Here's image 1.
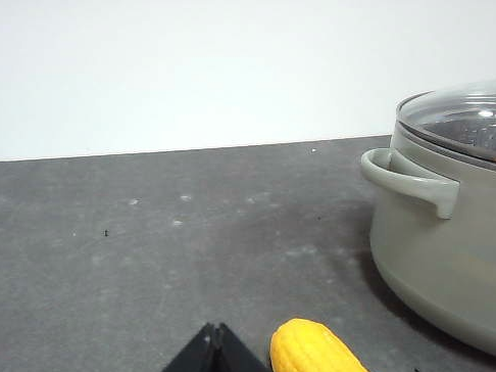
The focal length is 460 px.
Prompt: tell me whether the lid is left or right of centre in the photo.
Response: right

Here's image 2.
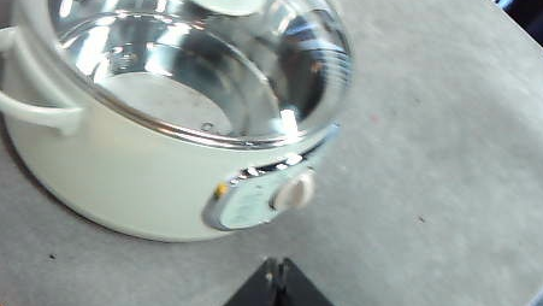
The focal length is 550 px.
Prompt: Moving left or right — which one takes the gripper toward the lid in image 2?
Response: left

